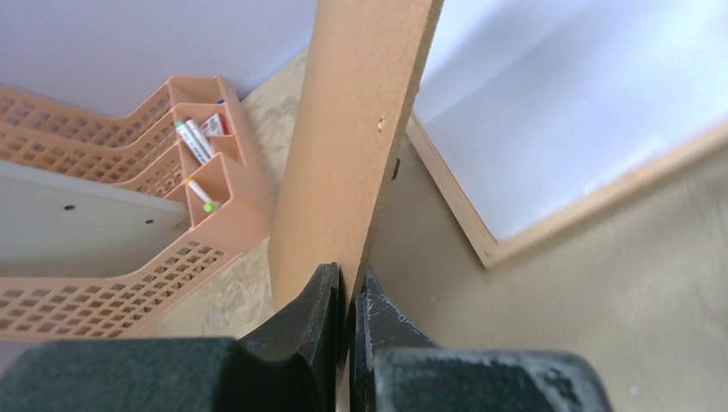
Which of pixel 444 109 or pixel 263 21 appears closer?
pixel 444 109

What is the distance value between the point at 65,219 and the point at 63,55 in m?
0.32

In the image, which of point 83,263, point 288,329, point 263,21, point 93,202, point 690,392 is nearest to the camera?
point 288,329

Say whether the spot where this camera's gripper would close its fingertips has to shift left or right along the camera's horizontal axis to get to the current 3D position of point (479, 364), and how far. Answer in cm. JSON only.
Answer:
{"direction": "right", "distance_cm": 1.7}

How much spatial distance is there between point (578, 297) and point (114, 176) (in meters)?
0.66

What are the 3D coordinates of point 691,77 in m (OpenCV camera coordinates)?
(0.285, -0.117, 0.322)

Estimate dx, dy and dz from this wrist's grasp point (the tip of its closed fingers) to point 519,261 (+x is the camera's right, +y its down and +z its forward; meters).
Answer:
(0.143, 0.022, 0.183)

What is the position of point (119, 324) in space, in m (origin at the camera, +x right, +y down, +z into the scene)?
(-0.342, 0.156, 0.499)

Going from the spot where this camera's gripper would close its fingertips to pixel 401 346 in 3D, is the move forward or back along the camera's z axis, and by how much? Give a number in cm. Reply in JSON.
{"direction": "back", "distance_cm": 7.6}

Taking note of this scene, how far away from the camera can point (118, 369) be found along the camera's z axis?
0.104 ft

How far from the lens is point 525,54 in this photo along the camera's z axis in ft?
1.34

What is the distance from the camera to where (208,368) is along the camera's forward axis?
32 millimetres

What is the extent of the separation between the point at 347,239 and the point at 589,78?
357mm

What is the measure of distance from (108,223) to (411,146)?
345 millimetres

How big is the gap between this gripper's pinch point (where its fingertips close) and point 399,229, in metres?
0.26

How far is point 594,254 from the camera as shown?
306mm

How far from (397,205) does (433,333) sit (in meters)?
0.14

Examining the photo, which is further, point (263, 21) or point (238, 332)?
point (263, 21)

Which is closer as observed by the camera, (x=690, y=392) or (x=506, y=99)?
(x=690, y=392)

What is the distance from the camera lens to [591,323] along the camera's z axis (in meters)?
0.29

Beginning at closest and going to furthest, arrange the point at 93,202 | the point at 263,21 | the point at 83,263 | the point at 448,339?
the point at 448,339, the point at 93,202, the point at 83,263, the point at 263,21

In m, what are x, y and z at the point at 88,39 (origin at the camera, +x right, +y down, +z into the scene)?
(-0.402, -0.243, 0.521)

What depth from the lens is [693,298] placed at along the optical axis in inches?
10.50

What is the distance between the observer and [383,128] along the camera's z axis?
10.9 centimetres

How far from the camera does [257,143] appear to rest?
57.1cm

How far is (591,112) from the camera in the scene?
0.35 m

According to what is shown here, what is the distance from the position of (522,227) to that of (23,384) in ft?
1.16
